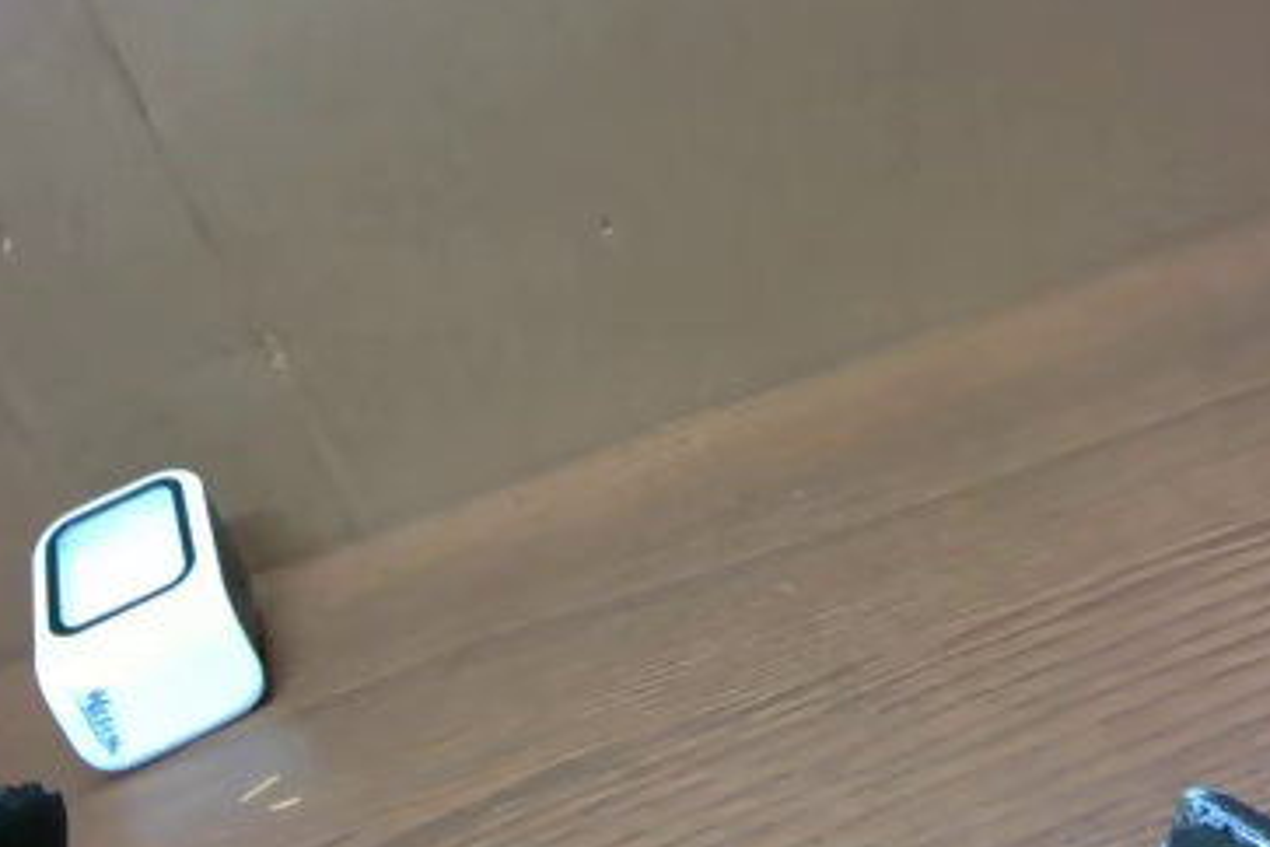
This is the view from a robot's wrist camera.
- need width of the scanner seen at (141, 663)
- A gripper closing on the scanner seen at (141, 663) needs an opening of about 3.7 inches.
